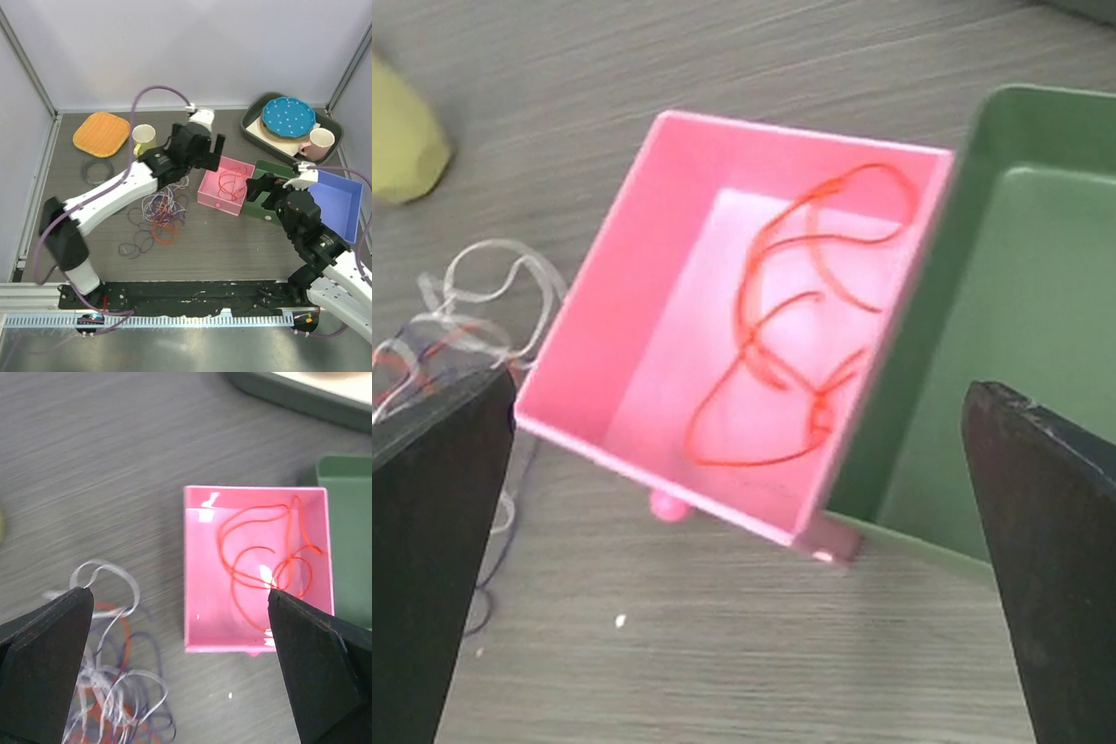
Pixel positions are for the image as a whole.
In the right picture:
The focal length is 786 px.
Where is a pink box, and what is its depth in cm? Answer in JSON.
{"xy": [631, 306], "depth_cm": 39.6}
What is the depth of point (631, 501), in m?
0.39
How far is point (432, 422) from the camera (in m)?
0.12
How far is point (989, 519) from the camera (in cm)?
13.5
